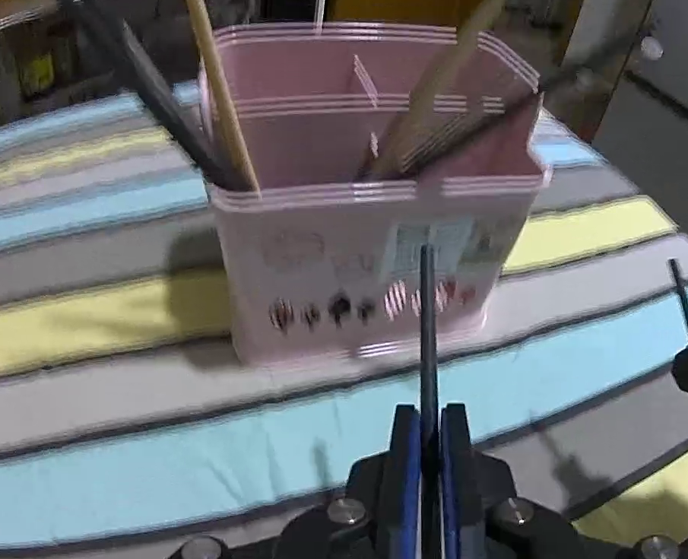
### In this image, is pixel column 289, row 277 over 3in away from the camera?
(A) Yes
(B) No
(A)

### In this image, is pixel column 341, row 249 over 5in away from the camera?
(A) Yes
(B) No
(A)

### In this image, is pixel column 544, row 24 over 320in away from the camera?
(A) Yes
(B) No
(B)

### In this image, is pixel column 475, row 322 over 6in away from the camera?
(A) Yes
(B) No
(A)

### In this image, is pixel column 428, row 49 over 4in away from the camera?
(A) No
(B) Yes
(B)

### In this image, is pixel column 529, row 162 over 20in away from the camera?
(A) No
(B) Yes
(A)

